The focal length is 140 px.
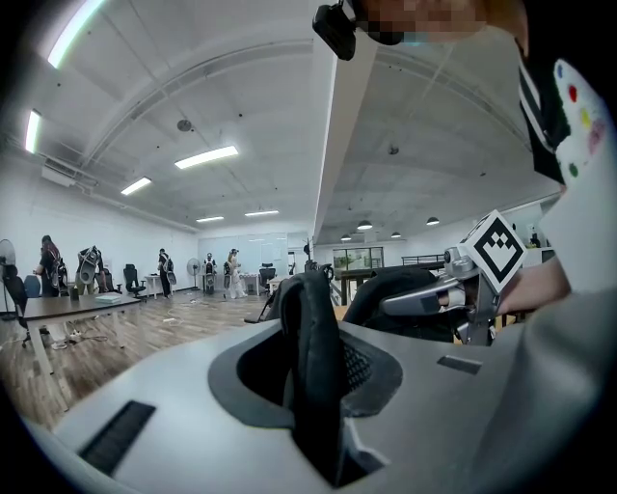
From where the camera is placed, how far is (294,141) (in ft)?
9.215

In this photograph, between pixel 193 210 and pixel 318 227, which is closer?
pixel 318 227

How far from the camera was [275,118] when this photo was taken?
2137 millimetres

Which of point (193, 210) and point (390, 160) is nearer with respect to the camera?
point (390, 160)

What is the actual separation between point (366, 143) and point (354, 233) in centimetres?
402.6

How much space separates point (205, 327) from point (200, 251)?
4.534 m

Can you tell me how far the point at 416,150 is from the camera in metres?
2.872

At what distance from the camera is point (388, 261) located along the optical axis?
6.276 meters

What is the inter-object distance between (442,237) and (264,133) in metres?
8.220

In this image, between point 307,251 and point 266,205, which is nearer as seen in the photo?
point 307,251

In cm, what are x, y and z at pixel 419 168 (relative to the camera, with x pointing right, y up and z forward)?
(350.5, 244.9, 357.1)

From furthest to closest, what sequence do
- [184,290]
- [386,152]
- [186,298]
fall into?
[184,290] > [186,298] > [386,152]

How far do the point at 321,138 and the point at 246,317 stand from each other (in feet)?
12.041

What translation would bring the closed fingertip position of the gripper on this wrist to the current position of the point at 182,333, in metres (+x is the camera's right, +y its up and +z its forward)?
(-2.134, -1.426, 1.678)

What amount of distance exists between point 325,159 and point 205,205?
19.904 ft

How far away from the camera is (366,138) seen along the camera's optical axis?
269.4 centimetres

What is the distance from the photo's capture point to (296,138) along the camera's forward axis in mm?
2736

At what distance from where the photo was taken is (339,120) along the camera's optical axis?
0.913 meters

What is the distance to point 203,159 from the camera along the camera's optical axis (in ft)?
6.247

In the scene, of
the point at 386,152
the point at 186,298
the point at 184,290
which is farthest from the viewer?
the point at 184,290

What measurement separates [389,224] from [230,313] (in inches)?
283.63

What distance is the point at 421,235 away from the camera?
6.280 metres

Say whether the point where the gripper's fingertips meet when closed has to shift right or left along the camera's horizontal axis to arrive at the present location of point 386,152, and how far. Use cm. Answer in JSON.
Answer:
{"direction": "right", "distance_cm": 201.0}

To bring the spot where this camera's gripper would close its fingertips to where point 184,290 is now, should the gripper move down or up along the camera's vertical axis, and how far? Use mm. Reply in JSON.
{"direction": "down", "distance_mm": 1840}

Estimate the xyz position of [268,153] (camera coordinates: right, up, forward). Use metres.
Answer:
(-0.963, 2.261, 3.139)

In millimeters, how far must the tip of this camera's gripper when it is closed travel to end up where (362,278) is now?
1252

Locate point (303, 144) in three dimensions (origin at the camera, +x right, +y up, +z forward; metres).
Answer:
(-0.109, 2.343, 2.931)
